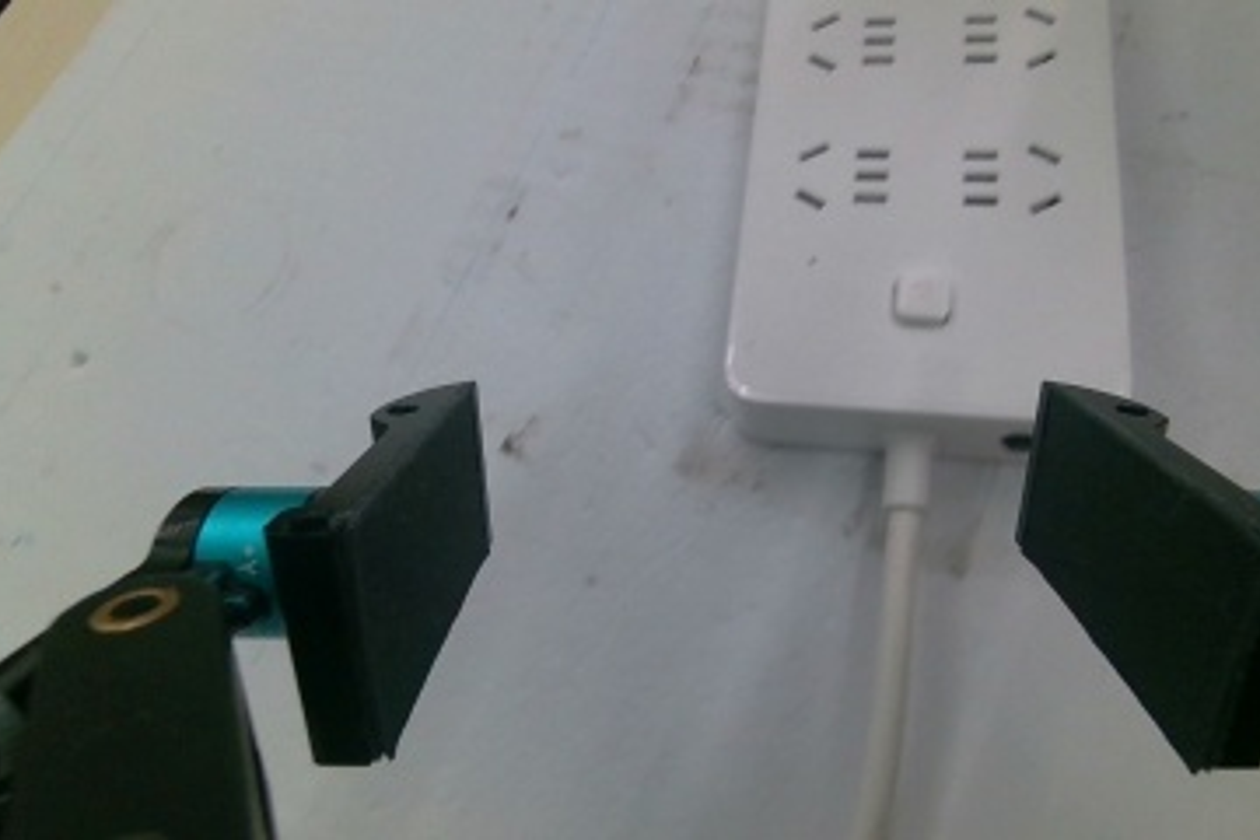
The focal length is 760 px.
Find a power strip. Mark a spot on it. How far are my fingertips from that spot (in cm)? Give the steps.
Where the fingertips would meet: pixel (751, 470), depth ~ 11.4 cm
Power strip: pixel (929, 295), depth ~ 16.9 cm
Forward = object depth - fingertip depth = 16.9 - 11.4 = 5.5 cm
Right of the fingertips ~ 4.5 cm
Down from the fingertips ~ -3.5 cm
Straight-line distance = sqrt(forward**2 + right**2 + down**2) = sqrt(5.5**2 + 4.5**2 + (-3.5)**2) = 7.9 cm
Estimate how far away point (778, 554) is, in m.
0.19
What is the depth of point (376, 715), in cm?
7.4
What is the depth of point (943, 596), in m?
0.18
